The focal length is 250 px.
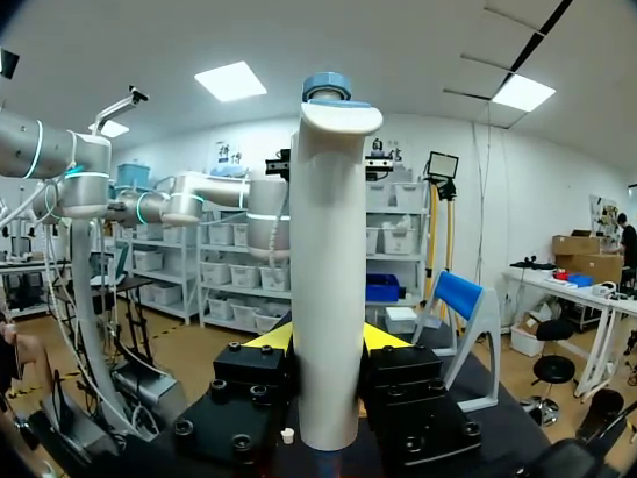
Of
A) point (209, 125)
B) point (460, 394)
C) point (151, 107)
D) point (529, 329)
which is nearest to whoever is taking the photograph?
point (460, 394)

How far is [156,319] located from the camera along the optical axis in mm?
2459

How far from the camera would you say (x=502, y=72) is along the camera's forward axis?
136.9 cm

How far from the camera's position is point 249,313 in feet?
7.631

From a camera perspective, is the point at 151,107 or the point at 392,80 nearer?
the point at 392,80

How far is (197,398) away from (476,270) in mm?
3004

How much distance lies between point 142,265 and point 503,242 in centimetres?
465.0

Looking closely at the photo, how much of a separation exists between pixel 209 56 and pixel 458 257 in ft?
10.834

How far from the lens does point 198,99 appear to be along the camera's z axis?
7.568 ft

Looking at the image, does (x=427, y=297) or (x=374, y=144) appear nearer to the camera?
(x=427, y=297)

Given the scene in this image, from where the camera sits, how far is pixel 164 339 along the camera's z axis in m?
2.018

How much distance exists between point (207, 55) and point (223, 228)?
5.776ft

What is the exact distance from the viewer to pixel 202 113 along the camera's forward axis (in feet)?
8.742

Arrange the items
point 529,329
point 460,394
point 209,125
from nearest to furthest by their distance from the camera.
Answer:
1. point 460,394
2. point 529,329
3. point 209,125

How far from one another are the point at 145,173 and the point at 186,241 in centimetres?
156.2

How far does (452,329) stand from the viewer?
2.012 feet

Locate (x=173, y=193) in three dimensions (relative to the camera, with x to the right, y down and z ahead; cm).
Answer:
(-49.2, -15.1, 71.9)

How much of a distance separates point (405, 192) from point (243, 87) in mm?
1955

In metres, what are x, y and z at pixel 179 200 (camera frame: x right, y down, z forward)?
(-0.459, -0.124, 0.710)

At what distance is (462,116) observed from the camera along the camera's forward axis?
239.5cm

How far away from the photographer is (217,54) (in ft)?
5.169

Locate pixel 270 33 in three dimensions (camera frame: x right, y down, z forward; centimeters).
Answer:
(-40.1, -160.3, 138.9)
